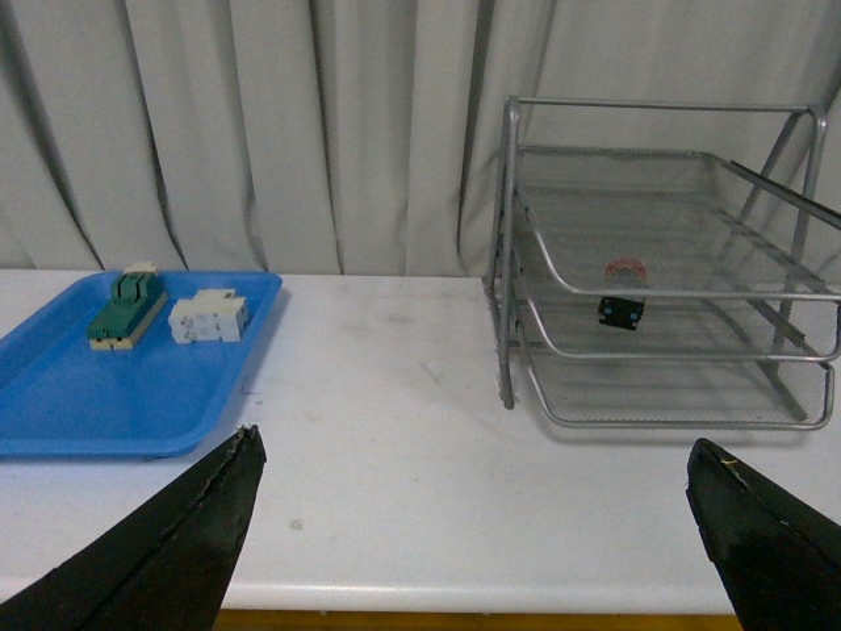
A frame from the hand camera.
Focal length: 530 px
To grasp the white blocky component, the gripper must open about 9 centimeters.
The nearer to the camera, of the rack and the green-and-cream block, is the rack.
